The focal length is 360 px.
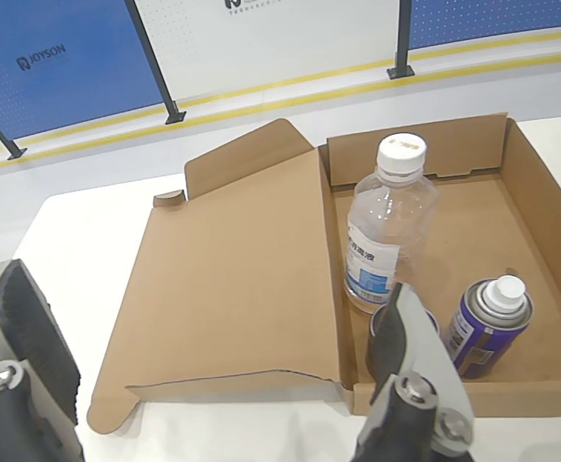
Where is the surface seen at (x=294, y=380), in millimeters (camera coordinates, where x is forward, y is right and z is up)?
(275, 12, -117)

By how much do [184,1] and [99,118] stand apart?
3.388 feet

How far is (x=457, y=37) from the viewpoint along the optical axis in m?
2.276

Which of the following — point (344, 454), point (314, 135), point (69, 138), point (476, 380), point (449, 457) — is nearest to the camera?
point (449, 457)

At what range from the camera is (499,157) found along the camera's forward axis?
1.558 ft

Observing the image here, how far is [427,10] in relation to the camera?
2164 millimetres

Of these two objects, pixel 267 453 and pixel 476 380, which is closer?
pixel 267 453

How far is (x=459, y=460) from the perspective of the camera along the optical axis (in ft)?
0.266

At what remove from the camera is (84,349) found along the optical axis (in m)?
0.389

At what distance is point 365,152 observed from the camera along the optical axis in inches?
18.98

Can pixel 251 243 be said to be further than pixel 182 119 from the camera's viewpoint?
No

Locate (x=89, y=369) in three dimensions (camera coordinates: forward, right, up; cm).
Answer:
(37.0, -22.1, -16.3)

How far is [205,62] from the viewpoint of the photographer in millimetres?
2288

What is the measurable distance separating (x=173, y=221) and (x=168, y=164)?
5.528ft

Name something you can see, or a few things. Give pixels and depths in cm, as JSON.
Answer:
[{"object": "bottle", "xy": [388, 227], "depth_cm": 28.4}, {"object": "spray can", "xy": [486, 325], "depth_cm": 26.4}]

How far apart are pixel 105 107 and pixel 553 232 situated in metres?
2.724

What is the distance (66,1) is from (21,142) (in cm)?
126.2

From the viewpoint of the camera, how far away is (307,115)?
86.44 inches
